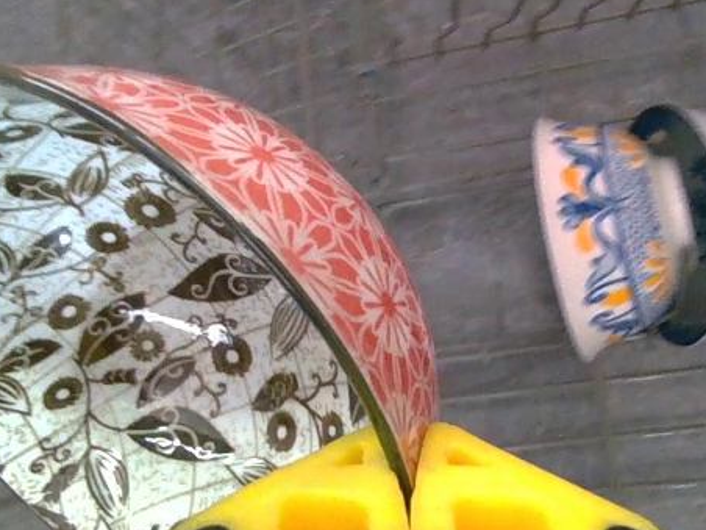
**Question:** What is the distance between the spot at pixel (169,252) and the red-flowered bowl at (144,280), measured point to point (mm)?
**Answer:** approximately 11 millimetres

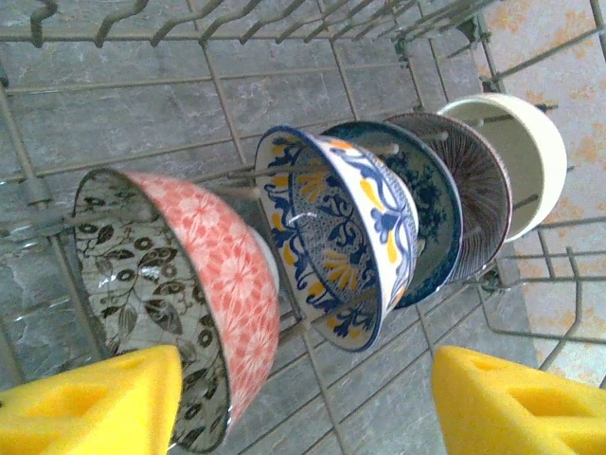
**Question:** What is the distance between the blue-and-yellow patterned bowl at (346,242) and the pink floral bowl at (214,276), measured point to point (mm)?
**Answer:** approximately 129 millimetres

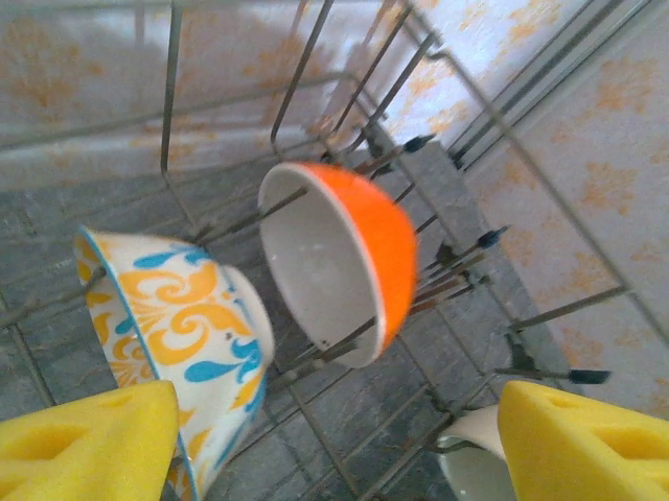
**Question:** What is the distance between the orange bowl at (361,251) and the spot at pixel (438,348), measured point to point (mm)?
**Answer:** approximately 211 millimetres

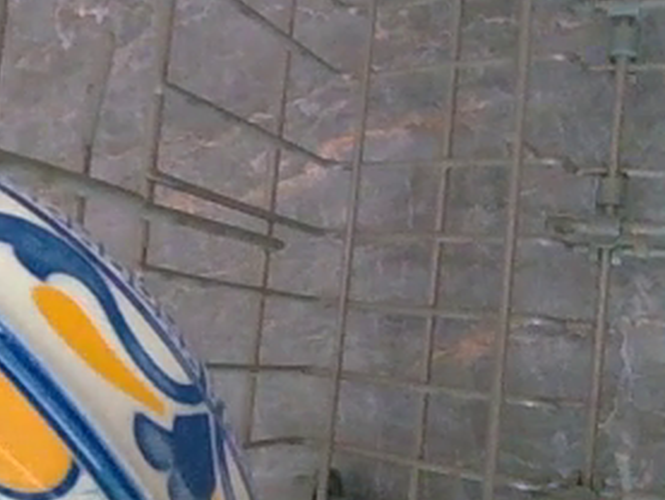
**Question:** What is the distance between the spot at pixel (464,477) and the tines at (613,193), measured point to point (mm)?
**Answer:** approximately 131 millimetres

